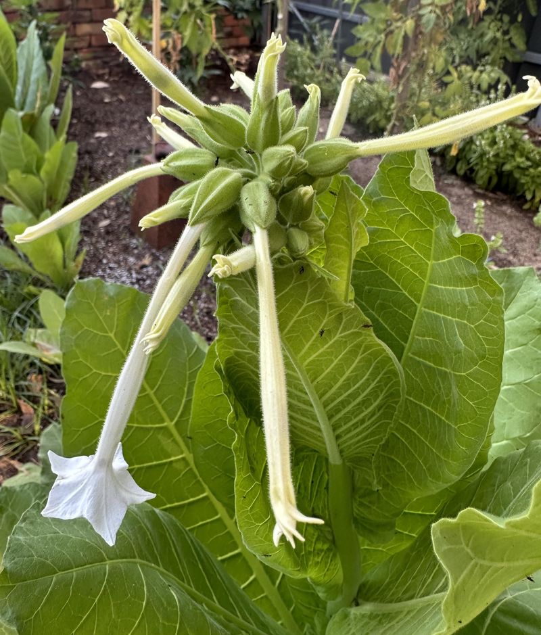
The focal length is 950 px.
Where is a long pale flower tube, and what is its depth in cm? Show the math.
Location: (109, 466)
Opposite edges: (84, 515), (187, 226)
Size in pixels = √((187 - 84)² + (515 - 226)²) = 307 px
True size ≈ 9.2 cm
Depth = focal length · true size / size in pixels = 950 · 9.2 / 307 = 28.5 cm
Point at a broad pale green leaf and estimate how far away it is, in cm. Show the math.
Location: (428, 337)
Opposite edges: (412, 153), (436, 491)
Size in pixels = √((436 - 412)² + (491 - 153)²) = 339 px
True size ≈ 11.4 cm
Depth = focal length · true size / size in pixels = 950 · 11.4 / 339 = 31.9 cm
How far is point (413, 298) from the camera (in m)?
0.327
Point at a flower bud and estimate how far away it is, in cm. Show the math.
Location: (151, 67)
Opposite edges: (103, 21), (203, 113)
Size in pixels = √((203 - 103)² + (113 - 21)²) = 136 px
True size ≈ 3.8 cm
Depth = focal length · true size / size in pixels = 950 · 3.8 / 136 = 26.5 cm
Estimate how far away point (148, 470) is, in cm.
39.4
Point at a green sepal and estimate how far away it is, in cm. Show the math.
Location: (330, 156)
Opposite edges: (306, 168), (357, 147)
Size in pixels = √((357 - 306)² + (168 - 147)²) = 55 px
True size ≈ 1.5 cm
Depth = focal length · true size / size in pixels = 950 · 1.5 / 55 = 25.9 cm
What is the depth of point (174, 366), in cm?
40.0
